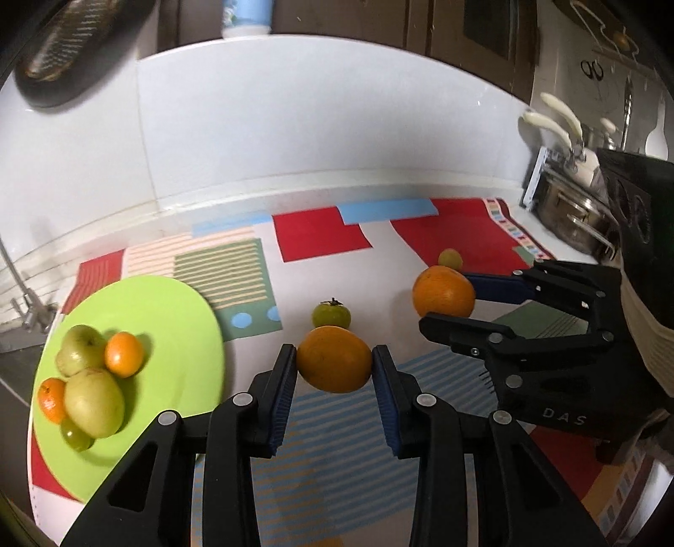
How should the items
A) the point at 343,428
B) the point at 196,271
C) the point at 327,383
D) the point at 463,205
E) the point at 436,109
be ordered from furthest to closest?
the point at 463,205
the point at 436,109
the point at 196,271
the point at 343,428
the point at 327,383

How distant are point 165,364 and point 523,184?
2.443ft

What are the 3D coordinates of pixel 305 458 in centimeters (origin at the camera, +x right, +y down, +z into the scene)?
(-1.8, 10.8, 13.5)

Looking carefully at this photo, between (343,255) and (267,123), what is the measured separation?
186 millimetres

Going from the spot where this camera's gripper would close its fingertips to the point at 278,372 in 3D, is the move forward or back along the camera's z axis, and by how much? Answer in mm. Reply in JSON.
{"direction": "back", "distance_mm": 36}

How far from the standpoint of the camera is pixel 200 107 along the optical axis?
0.698 feet

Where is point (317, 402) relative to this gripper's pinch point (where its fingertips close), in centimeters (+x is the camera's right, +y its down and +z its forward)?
(-1.1, 4.5, 3.4)

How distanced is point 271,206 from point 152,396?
0.26m

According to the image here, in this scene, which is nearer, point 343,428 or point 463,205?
point 343,428

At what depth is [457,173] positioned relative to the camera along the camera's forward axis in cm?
40.1

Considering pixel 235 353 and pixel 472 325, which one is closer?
pixel 472 325

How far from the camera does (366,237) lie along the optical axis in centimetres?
31.6

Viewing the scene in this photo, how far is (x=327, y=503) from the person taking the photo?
113mm

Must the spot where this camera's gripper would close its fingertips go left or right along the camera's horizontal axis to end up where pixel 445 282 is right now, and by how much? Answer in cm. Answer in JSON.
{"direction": "right", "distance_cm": 6.7}

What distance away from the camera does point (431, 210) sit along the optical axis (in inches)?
14.42

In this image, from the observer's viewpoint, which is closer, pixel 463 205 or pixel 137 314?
pixel 137 314

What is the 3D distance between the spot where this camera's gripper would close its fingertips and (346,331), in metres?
0.02

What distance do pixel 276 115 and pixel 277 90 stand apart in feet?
0.11

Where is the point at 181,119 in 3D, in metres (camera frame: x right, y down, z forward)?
(-0.174, -0.190, 0.212)

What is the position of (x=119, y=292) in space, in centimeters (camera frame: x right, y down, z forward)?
(-22.2, 0.7, 20.1)

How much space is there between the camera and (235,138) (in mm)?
256

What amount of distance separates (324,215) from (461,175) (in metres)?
0.28

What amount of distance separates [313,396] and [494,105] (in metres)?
0.53

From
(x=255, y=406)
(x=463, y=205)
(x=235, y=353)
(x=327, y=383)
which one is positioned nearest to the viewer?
(x=255, y=406)

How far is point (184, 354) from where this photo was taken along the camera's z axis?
0.556ft

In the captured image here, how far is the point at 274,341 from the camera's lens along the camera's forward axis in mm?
200

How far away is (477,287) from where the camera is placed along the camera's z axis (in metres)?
0.16
